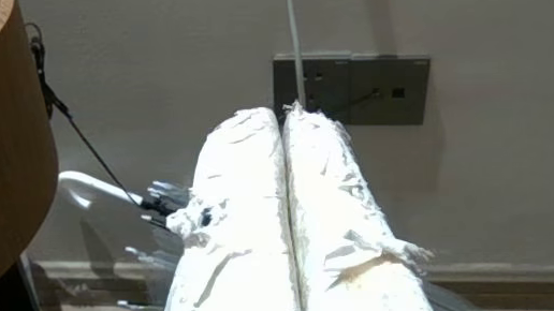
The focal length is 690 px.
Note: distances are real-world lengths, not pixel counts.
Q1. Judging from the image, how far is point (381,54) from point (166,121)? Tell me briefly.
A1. They're about 26.7 centimeters apart.

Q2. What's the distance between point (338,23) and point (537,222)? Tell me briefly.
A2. Around 40.1 centimeters.

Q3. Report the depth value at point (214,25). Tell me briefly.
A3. About 76.6 centimeters from the camera.

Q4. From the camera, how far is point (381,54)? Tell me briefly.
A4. Maybe 78.6 centimeters.

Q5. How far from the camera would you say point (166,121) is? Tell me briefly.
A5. Close to 84.5 centimeters.

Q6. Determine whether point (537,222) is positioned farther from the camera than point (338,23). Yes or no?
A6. yes

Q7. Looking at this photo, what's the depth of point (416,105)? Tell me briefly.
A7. About 82.2 centimeters from the camera.

